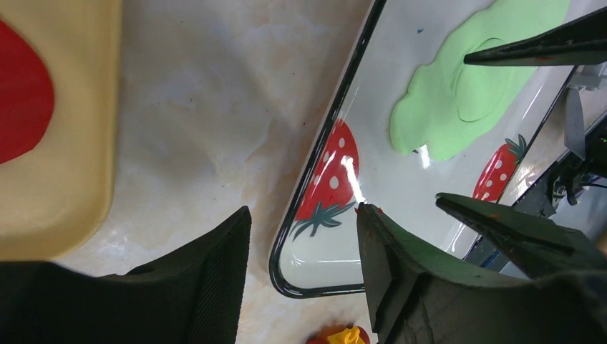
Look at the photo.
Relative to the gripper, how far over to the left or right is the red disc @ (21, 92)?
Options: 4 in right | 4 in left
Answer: 4 in left
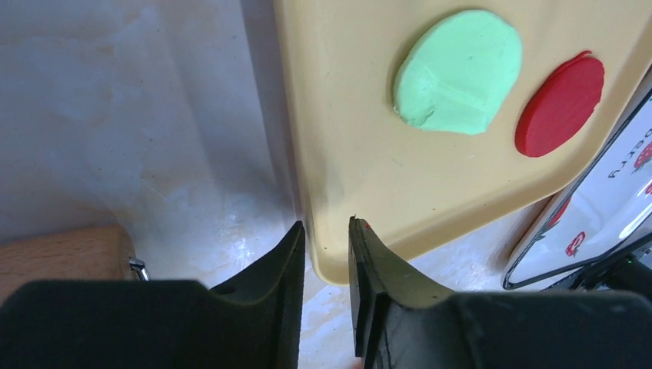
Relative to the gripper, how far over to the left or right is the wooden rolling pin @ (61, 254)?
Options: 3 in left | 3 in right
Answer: 3 in left
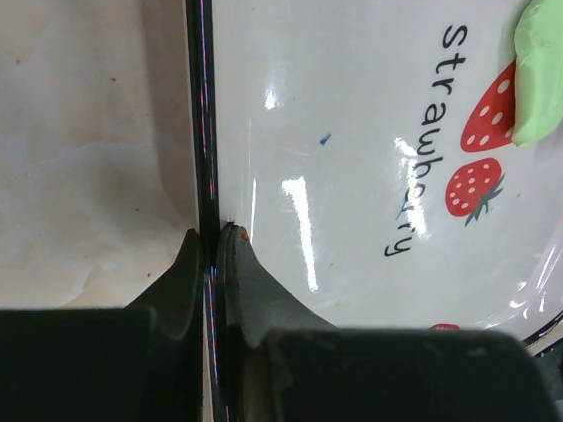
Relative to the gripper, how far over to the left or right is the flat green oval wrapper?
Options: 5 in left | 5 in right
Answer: 5 in right
